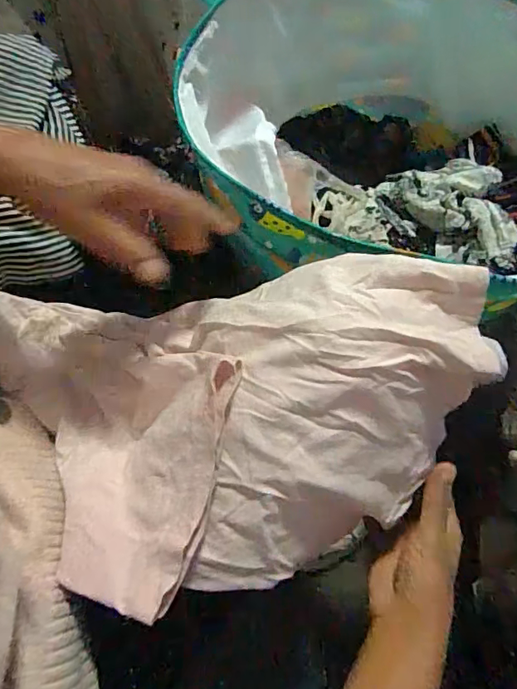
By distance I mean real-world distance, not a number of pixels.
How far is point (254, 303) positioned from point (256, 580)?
0.640 feet

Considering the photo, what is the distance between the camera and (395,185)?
27.21 inches

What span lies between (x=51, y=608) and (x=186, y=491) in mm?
104

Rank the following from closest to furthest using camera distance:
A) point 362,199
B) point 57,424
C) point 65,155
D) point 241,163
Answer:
point 65,155 → point 57,424 → point 241,163 → point 362,199

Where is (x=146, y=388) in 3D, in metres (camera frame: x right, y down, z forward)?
(-0.088, 0.032, 0.412)

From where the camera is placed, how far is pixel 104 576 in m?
0.35

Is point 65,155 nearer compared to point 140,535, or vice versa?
point 65,155

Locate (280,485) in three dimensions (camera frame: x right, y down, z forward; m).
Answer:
(0.017, 0.091, 0.344)

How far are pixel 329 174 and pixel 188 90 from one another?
0.31 m

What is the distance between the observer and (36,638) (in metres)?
0.34

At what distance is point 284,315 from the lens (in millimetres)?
347

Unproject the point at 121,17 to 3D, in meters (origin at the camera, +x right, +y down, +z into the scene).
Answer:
(-0.185, -0.445, 0.625)

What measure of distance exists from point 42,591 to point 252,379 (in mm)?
184

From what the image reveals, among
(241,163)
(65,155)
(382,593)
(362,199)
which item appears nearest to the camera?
(65,155)

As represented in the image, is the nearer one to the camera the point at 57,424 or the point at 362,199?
the point at 57,424

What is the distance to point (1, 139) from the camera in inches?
11.64

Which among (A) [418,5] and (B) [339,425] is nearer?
(B) [339,425]

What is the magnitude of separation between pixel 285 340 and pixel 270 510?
0.377 ft

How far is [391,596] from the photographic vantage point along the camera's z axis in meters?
0.38

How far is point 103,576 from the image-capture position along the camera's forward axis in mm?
352

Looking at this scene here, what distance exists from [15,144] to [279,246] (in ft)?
0.89

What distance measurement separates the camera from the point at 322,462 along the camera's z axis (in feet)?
1.14

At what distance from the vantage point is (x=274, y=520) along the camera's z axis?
1.173 feet
